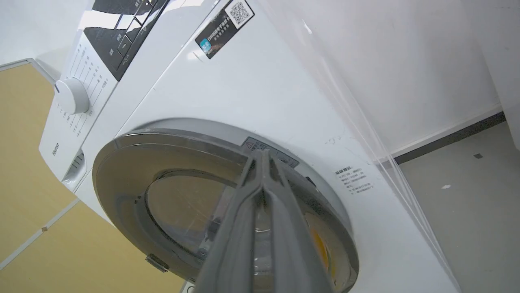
Do you know how wide the round dial at (72, 96) is, in centimeters? Number only. Answer: 5
